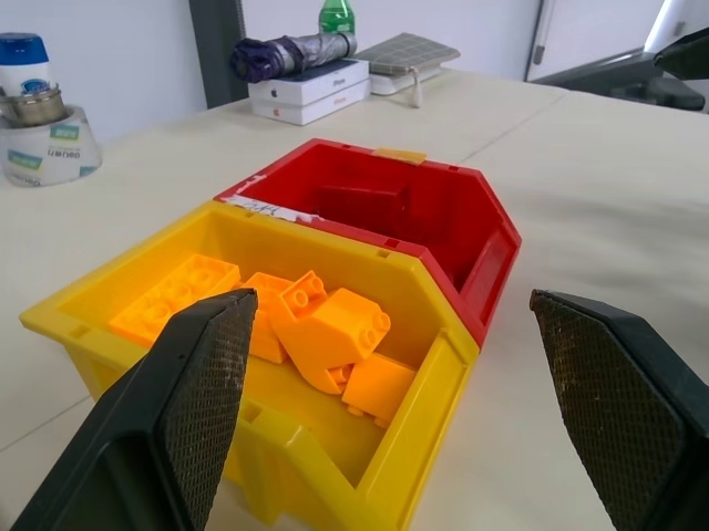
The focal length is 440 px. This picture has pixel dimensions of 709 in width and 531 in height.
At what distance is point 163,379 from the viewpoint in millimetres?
63

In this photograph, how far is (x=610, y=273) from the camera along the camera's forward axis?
32.1 centimetres

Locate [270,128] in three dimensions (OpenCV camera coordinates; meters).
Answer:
(-0.113, -0.187, 0.585)

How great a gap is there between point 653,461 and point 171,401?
69 millimetres

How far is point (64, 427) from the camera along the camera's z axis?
0.224 m

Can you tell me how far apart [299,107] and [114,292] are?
0.437 meters

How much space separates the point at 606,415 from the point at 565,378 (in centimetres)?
1.5

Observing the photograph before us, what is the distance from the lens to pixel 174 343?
71 mm

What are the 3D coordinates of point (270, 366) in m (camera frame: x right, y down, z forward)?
(-0.047, 0.055, 0.243)

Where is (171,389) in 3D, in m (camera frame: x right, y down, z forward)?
(-0.026, 0.017, 0.062)

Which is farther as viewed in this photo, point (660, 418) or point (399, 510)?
point (399, 510)

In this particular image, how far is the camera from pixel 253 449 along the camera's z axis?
0.486ft

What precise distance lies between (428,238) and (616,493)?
9.97 inches

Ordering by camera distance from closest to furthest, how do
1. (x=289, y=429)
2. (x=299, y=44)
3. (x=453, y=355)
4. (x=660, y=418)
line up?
(x=660, y=418)
(x=289, y=429)
(x=453, y=355)
(x=299, y=44)

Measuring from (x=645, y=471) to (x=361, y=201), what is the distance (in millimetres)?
261

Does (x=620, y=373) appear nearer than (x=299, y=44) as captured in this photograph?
Yes

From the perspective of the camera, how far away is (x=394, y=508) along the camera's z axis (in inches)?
6.02

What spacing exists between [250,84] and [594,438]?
24.51 inches

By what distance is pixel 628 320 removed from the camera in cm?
7.6

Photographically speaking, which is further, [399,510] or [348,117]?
[348,117]

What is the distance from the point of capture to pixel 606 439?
0.073m

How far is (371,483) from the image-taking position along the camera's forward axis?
148 mm

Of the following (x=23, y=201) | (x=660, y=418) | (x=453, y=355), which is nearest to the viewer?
(x=660, y=418)
